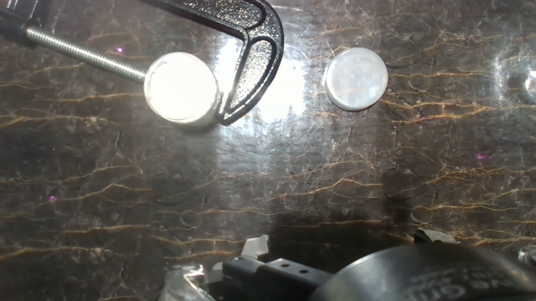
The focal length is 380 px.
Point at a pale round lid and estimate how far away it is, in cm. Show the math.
Location: (356, 72)
Edges: (327, 93), (384, 64)
Size in the image = sqrt((384 - 327)^2 + (93 - 64)^2) = 64 px
Actual size: about 6.6 cm
Depth = focal length * actual size / size in the image = 380 * 6.6 / 64 = 39.2 cm
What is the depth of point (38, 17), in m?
0.406
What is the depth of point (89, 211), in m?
0.420
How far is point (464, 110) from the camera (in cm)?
41.7
